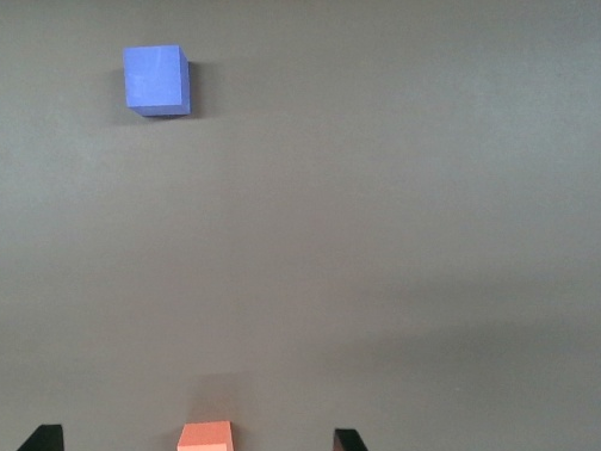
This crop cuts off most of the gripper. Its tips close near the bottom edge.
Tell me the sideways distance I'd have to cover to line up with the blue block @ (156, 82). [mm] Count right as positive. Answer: -66
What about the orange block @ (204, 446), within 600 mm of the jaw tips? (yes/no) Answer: Yes.
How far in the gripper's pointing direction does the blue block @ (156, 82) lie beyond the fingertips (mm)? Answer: 346
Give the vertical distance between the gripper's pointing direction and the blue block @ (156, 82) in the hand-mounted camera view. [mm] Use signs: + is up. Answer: +216
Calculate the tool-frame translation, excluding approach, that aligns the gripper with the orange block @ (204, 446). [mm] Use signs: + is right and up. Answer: [-20, -198]
